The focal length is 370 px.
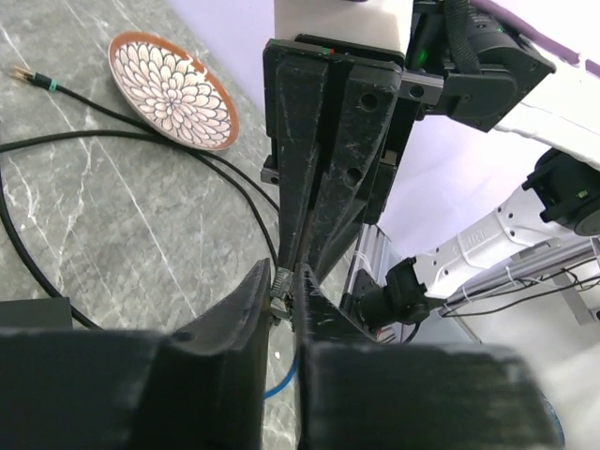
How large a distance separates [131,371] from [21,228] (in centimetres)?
37.2

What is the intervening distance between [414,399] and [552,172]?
47.4 cm

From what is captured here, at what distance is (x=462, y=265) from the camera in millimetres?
496

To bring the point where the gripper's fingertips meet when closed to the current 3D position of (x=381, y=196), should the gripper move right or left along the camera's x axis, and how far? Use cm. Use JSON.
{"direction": "right", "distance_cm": 5.2}

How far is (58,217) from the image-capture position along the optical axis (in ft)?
1.151

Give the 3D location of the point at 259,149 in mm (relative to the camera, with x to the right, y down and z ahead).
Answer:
(-73, -143, 676)

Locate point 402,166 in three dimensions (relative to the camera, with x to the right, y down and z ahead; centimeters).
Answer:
(22.4, -13.1, 79.1)

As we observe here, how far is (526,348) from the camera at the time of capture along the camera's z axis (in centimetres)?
85.8

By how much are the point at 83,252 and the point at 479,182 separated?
72.8cm

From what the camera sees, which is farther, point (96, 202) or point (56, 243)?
point (96, 202)

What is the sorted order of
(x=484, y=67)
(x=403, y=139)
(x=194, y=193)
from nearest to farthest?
1. (x=403, y=139)
2. (x=484, y=67)
3. (x=194, y=193)

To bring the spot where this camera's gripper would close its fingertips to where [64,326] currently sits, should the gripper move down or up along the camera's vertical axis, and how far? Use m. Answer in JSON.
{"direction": "down", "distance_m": 0.061}

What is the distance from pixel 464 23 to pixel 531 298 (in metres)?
0.762

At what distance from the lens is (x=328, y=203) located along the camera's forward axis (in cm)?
17.0

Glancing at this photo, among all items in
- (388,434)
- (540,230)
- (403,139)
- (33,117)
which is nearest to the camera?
(388,434)

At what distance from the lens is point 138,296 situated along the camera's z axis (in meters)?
0.370

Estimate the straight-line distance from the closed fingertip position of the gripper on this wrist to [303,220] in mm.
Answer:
34

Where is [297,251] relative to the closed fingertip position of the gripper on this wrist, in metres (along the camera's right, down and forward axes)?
(0.005, -0.006, 0.027)

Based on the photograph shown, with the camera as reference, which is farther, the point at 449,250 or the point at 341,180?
the point at 449,250

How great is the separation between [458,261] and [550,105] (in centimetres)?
25.8

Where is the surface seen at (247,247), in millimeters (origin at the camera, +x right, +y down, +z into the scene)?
(-74, 28, 524)

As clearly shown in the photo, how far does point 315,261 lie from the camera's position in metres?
0.174

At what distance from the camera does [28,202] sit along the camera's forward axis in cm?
33.8

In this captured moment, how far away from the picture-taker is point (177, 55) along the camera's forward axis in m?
0.580

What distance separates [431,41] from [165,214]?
0.345 meters

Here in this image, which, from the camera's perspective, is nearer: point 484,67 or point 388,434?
point 388,434

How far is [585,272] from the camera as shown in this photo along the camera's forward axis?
72.9cm
